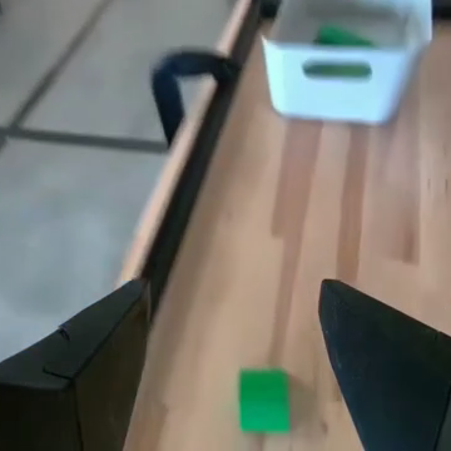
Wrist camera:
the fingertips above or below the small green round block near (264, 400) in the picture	above
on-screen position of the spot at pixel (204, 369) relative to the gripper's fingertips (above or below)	below
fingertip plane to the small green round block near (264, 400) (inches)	4.1
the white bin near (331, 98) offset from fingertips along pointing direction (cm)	30.2
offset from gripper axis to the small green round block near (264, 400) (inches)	right: 1.1; down: 5.1
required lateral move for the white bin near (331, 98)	right
